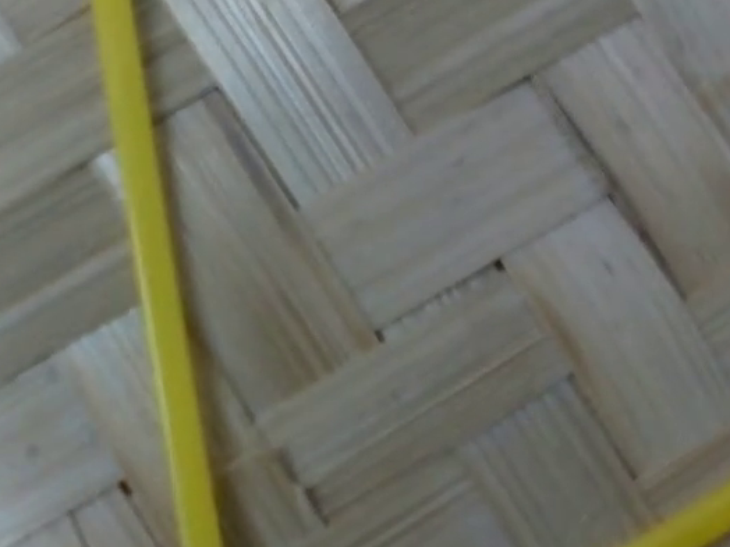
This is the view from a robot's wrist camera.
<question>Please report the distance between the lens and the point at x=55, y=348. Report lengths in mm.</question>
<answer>about 128 mm</answer>
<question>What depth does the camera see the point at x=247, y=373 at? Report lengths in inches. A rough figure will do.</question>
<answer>about 5 in</answer>
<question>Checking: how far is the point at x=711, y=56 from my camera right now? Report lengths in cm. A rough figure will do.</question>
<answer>about 14 cm</answer>
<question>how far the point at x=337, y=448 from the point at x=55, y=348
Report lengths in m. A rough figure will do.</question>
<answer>about 0.03 m</answer>
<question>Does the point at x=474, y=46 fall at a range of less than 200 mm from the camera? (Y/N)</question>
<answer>Y</answer>
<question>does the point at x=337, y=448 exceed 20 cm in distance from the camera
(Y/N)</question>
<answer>N</answer>
